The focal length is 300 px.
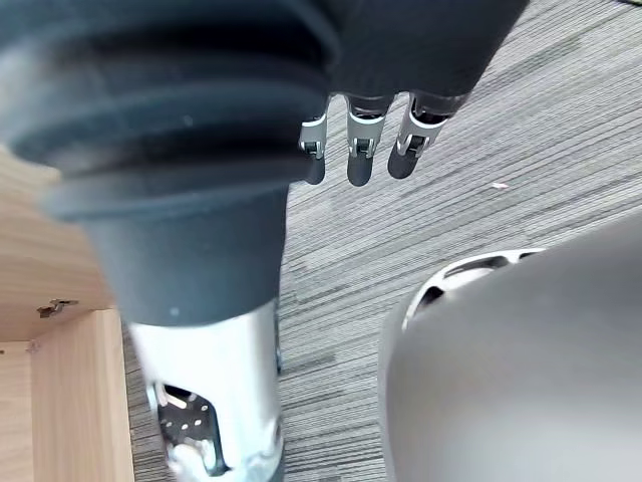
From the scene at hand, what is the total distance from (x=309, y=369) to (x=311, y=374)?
0.038 ft

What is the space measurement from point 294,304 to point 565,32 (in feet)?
2.674

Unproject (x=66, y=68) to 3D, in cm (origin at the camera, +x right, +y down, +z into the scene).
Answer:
(-3.3, -2.5, 4.0)

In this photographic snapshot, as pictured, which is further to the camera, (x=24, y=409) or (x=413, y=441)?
(x=24, y=409)

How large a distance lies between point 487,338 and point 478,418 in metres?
0.021

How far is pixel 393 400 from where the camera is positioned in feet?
0.323

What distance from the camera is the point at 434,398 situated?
0.087 m

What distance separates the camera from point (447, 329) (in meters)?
0.095

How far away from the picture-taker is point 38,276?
0.691 meters

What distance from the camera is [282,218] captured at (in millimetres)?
64

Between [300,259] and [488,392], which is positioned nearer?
[488,392]

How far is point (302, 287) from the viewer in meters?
0.724

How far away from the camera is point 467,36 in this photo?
0.221ft

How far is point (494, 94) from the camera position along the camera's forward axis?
63.2 centimetres

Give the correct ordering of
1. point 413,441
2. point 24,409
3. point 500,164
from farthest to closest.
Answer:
point 24,409 → point 500,164 → point 413,441

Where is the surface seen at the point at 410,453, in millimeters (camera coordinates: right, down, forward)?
(29, 59, 89)

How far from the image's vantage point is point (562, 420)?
0.066 metres

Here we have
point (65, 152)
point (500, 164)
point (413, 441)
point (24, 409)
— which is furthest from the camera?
point (24, 409)

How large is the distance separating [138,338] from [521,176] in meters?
0.699

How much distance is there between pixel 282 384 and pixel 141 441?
0.488m

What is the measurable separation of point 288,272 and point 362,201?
0.819 ft

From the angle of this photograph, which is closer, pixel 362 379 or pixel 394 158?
pixel 394 158

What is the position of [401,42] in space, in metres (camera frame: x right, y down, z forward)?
(0.020, -0.047, 0.067)
